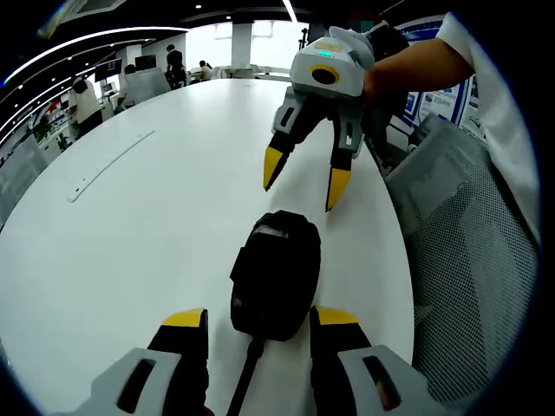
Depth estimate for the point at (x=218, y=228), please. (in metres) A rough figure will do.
0.20
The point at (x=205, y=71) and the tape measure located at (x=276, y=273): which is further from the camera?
point at (x=205, y=71)
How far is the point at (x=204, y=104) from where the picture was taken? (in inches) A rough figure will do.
23
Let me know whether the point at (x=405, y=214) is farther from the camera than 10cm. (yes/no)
Yes.
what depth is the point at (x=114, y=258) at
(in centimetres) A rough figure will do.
16
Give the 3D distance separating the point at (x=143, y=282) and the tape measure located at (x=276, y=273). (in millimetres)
147
